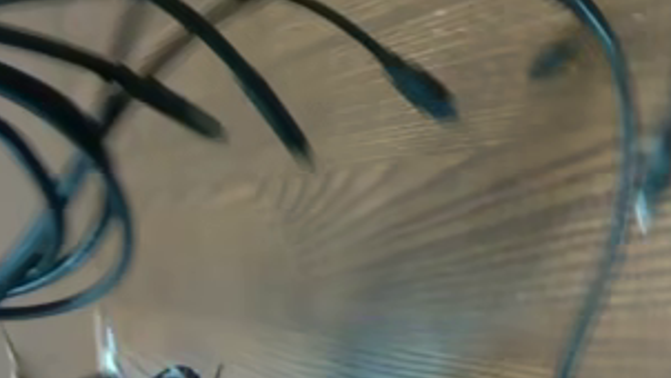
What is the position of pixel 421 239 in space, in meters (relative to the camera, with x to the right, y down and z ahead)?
(0.054, 0.031, 0.447)

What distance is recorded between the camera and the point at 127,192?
0.88 metres

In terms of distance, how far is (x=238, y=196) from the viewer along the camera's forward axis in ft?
2.11

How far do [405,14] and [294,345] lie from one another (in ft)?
0.98

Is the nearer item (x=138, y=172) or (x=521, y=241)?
(x=521, y=241)

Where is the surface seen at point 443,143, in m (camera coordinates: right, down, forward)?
(0.063, -0.027, 0.416)

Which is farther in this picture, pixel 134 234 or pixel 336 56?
pixel 134 234

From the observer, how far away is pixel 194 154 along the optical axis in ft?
2.32

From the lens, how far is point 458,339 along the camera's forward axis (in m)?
0.43

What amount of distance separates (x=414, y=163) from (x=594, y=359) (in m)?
0.16

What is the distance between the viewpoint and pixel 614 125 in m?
0.32

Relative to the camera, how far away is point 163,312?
83.8 cm

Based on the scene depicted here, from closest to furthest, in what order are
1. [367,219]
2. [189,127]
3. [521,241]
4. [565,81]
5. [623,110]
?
[623,110] < [565,81] < [521,241] < [367,219] < [189,127]

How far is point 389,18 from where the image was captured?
17.27 inches

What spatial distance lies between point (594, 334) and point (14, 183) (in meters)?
0.80

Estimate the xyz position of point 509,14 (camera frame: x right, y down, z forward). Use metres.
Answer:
(0.090, -0.090, 0.357)

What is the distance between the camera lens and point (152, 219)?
82.2 centimetres

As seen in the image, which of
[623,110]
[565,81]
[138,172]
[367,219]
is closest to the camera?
[623,110]

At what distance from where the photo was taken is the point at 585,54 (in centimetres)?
32.3

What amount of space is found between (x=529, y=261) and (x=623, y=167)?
0.08 meters

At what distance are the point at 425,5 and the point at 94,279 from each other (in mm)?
715

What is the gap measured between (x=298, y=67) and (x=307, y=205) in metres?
0.10

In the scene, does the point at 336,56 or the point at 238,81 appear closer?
the point at 336,56
